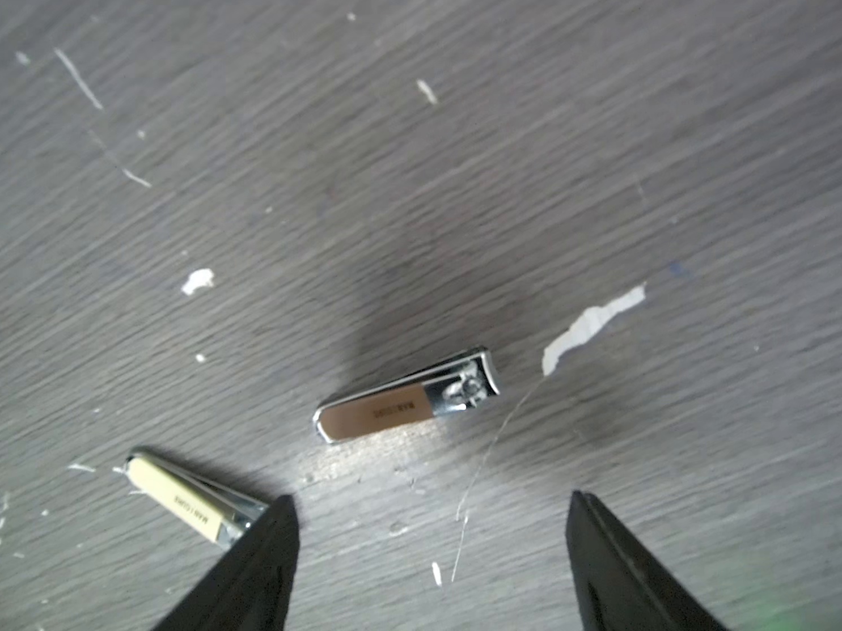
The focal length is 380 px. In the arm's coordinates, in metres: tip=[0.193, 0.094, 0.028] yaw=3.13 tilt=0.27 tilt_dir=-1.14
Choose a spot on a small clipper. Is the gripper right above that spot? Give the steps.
Small clipper: at (452, 386)
Where the gripper would land: (459, 453)
Error right in the image ≈ -0.002 m
Error up in the image ≈ 0.024 m
Image right, in the arm's axes = (cos(yaw), sin(yaw)) = (cos(3.13), sin(3.13)) = (-1.000, 0.012)
Image up, in the arm's axes = (-sin(yaw), cos(yaw)) = (-0.012, -1.000)
Move = error right × image right + error up × image up = -0.002 × (-1.000, 0.012) + 0.024 × (-0.012, -1.000) = (0.002, -0.024) m
Goal = tip + move = (0.193, 0.094) + (0.002, -0.024) = (0.195, 0.070) m
Distance to move = √(0.002² + (-0.024)²) = 0.024 m
Lined up (within 0.02 m)? 0.024 ≥ 0.02, so no
